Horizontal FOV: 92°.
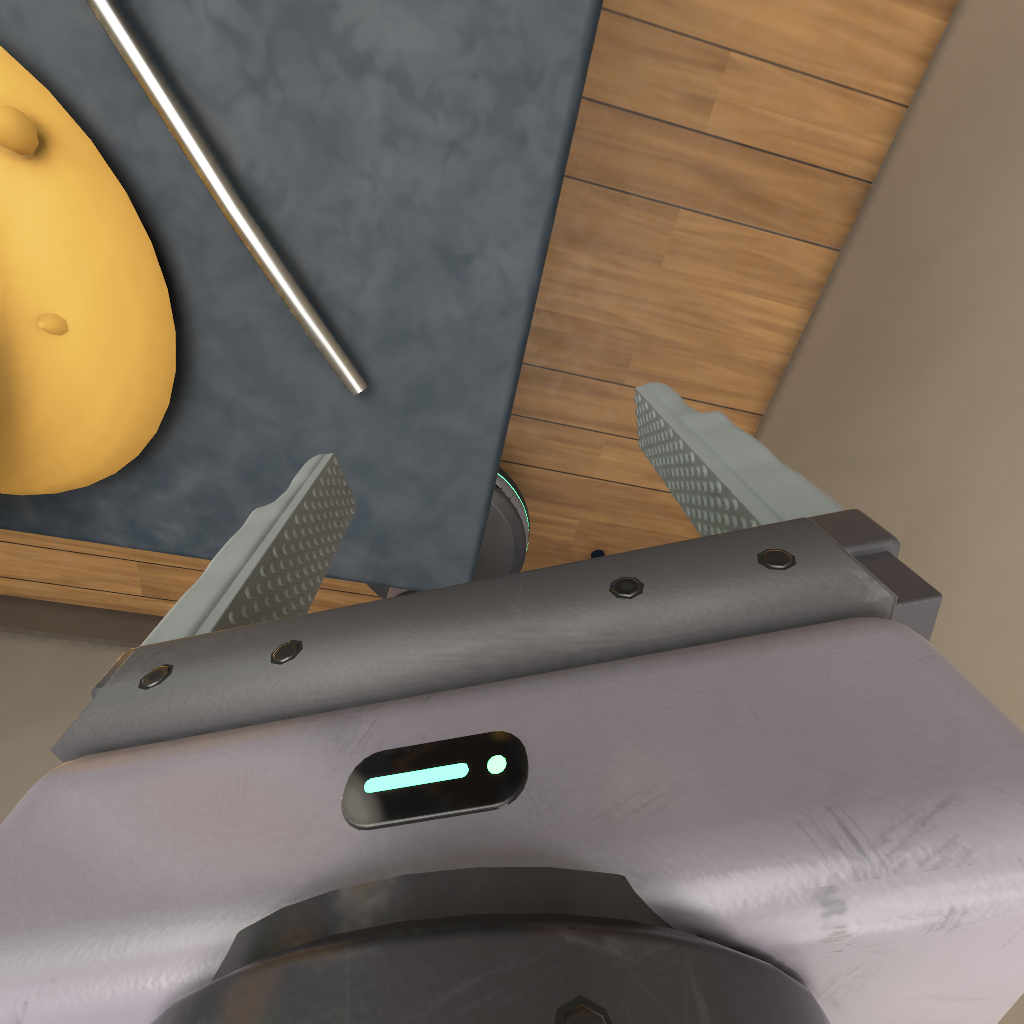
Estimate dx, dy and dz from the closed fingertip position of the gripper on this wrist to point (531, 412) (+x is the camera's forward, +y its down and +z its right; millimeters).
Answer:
(1076, -232, 59)

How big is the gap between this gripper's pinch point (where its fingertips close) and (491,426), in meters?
0.318

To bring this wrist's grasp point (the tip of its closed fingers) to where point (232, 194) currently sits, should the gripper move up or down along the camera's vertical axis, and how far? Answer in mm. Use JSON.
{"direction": "up", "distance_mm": 220}

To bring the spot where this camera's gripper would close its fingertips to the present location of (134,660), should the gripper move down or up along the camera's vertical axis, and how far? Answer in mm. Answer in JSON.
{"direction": "down", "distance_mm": 47}

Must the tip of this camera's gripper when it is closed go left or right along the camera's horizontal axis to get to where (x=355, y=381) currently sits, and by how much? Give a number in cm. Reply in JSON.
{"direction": "left", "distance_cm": 13.4}

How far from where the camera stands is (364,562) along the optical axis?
567 millimetres

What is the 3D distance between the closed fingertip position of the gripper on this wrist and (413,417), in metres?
0.324

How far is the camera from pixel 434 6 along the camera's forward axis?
0.347 metres

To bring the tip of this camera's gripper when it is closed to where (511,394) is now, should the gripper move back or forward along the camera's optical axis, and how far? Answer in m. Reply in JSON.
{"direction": "forward", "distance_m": 0.299}

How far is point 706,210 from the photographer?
3.480 ft

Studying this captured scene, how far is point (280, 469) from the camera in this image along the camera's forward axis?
20.04 inches

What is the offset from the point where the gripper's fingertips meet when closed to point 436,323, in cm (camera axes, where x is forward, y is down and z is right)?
(26.3, -14.8, -6.0)

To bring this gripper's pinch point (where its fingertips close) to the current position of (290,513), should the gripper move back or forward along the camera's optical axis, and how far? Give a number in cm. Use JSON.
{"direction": "back", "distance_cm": 4.2}

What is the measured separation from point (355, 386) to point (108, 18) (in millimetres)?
277

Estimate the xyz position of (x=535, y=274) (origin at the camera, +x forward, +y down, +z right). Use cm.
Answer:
(43.2, -20.9, 2.1)

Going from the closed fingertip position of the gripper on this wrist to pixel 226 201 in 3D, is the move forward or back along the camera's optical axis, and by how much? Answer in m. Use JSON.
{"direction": "forward", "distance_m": 0.192}

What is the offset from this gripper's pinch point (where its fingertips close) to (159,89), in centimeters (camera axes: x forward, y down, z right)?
(16.2, -27.4, -23.9)

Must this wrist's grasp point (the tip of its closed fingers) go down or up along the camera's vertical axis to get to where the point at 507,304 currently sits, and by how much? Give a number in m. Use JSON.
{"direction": "up", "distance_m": 0.163}
